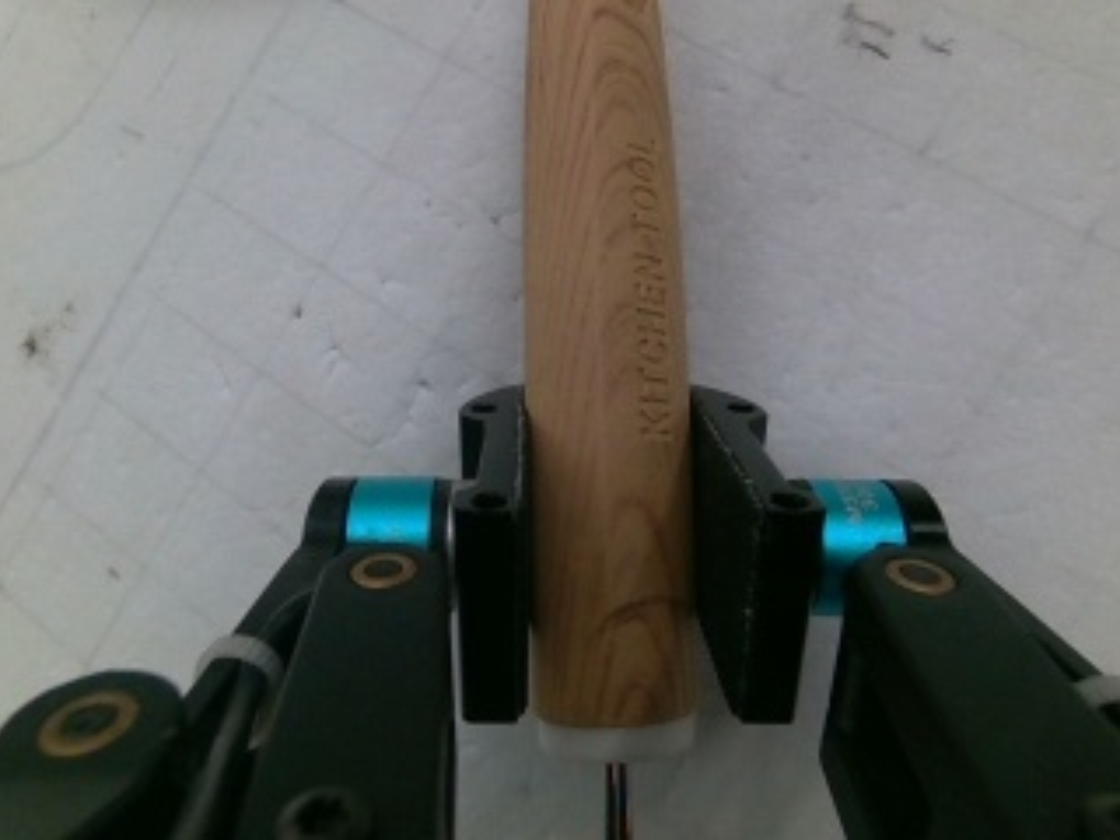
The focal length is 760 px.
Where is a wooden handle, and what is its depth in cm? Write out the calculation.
Position in the image: (596, 211)
Opposite edges: (525, 369), (683, 365)
Size in pixels = sqrt((683 - 525)**2 + (369 - 365)**2) = 158 px
True size ~ 1.8 cm
Depth = focal length * true size / size in pixels = 760 * 1.8 / 158 = 8.7 cm
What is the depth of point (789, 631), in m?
0.072
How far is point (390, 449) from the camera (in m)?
0.121
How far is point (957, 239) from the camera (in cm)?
10.4
